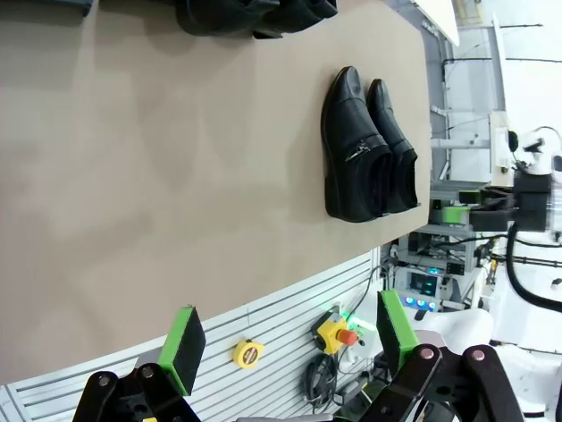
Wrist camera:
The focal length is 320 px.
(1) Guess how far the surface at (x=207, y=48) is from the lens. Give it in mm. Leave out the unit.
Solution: 365
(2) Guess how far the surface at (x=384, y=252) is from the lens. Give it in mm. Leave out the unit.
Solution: 2838
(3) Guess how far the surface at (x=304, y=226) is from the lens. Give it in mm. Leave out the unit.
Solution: 524
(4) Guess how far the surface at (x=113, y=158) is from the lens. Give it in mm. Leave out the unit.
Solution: 305
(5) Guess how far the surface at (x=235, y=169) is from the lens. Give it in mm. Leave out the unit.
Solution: 418
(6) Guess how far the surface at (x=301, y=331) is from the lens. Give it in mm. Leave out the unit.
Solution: 765
